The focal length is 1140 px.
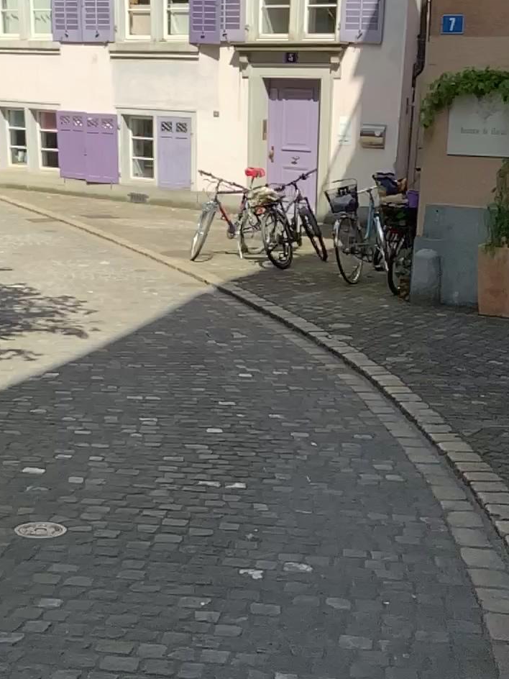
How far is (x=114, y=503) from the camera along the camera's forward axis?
179 inches

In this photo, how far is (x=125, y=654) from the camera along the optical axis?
308 centimetres

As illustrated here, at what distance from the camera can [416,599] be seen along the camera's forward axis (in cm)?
362

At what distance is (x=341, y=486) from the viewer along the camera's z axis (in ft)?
16.3

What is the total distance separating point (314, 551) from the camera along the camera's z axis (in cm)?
407

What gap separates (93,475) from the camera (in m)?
4.93
